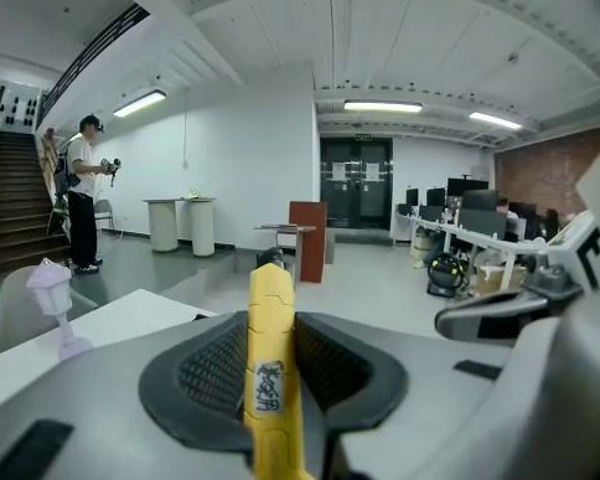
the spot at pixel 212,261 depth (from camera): 7.2 ft
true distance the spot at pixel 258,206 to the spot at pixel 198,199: 2.6 ft
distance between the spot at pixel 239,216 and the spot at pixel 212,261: 2.4 ft
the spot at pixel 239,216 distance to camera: 8.2 ft
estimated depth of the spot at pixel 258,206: 8.0 ft
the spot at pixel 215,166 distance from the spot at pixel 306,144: 4.4 ft
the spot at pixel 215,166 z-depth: 7.8 ft
